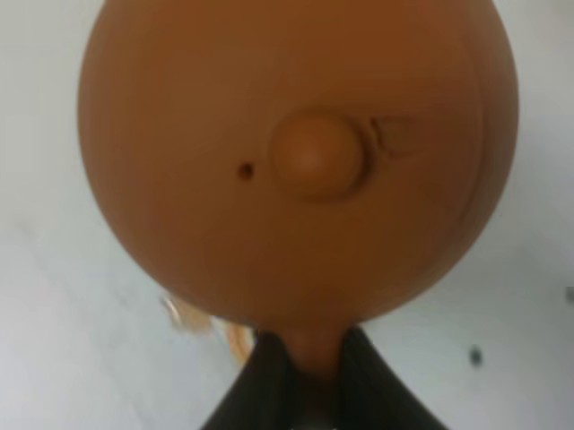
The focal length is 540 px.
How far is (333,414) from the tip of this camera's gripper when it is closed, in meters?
0.016

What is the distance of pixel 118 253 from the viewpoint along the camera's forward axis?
0.970 feet

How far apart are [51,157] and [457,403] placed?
265 millimetres

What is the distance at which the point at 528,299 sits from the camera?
1.058 ft

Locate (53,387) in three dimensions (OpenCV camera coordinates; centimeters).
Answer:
(-12.0, 8.8, 28.2)

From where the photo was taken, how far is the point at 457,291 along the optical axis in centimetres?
31.8

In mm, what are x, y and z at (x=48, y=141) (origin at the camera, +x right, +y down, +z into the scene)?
(-130, -42, 298)

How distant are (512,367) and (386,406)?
266 mm

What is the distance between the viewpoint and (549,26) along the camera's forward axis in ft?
1.139

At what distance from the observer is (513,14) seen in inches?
13.56

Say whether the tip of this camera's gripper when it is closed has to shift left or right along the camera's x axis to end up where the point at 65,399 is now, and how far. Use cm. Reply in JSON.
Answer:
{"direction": "left", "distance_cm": 11.9}

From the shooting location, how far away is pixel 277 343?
0.106 metres

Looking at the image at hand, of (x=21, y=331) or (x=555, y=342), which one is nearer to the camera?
(x=21, y=331)

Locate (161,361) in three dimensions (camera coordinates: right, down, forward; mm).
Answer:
(-67, 77, 292)

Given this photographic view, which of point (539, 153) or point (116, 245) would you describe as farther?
point (539, 153)

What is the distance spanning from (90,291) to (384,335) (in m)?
0.164

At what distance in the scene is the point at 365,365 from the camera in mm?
96

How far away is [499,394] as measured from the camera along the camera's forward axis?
0.314 metres

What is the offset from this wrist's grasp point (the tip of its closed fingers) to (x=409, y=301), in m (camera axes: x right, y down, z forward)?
(0.066, 0.018, 0.192)

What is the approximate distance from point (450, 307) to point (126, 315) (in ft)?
0.601

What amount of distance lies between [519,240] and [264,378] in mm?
274

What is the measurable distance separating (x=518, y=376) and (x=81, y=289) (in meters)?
0.251

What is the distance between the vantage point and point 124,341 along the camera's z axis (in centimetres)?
29.0

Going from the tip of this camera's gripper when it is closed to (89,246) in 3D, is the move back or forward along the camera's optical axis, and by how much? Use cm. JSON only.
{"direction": "forward", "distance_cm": 17.4}
